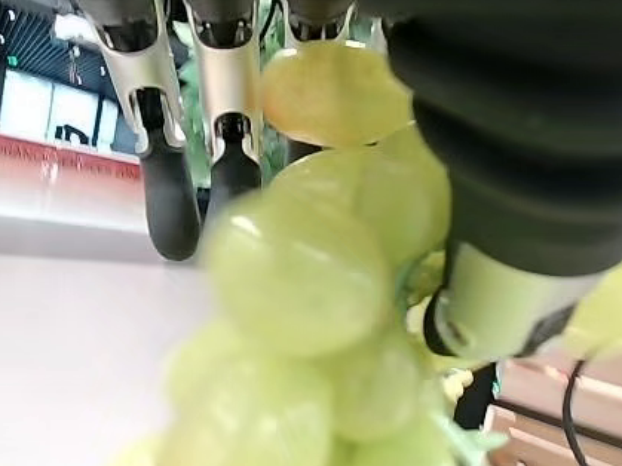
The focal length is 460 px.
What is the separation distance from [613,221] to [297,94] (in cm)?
11.1

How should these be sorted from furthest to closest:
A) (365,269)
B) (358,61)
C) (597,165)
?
(358,61)
(365,269)
(597,165)

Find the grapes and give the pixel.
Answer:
[321,383]

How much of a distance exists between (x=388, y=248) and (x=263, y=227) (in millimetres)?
26

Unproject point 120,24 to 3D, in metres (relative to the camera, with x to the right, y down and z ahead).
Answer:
(-0.050, -0.055, 0.127)

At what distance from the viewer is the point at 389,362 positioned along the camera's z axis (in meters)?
0.082

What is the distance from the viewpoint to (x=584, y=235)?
7.3cm

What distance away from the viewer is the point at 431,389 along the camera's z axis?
0.317 ft

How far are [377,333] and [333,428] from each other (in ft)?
0.063

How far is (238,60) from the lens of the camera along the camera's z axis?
16.2 cm

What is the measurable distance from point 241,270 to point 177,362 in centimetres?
2.1

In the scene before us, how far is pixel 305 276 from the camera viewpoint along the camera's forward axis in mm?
82

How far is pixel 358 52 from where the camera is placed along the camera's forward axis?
0.508ft

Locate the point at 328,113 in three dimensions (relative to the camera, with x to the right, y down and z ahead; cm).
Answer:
(0.6, -3.9, 15.7)

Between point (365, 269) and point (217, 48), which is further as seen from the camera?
point (217, 48)

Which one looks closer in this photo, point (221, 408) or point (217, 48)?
point (221, 408)

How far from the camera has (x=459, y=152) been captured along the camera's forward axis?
0.252 feet

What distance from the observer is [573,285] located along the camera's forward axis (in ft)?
0.278
